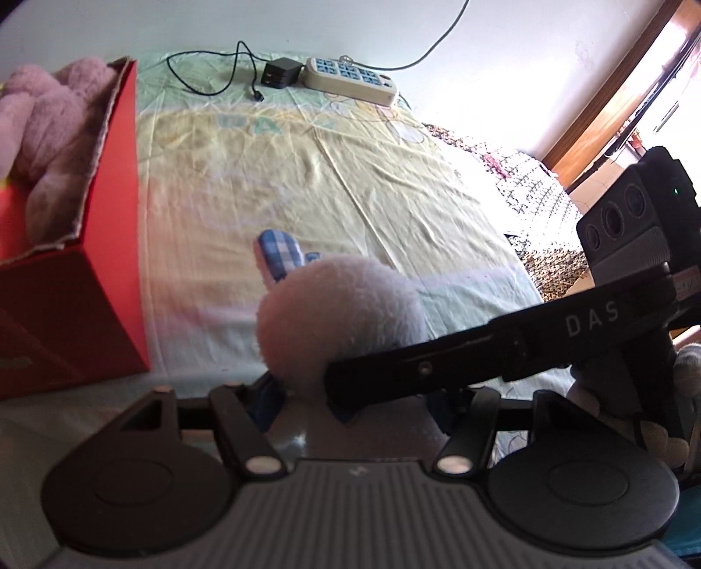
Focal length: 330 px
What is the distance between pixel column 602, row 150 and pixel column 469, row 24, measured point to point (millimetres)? 1034 mm
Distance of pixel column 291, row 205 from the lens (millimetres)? 299 mm
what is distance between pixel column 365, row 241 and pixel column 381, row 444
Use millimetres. 222 mm
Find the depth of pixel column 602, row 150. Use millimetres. 1121 mm
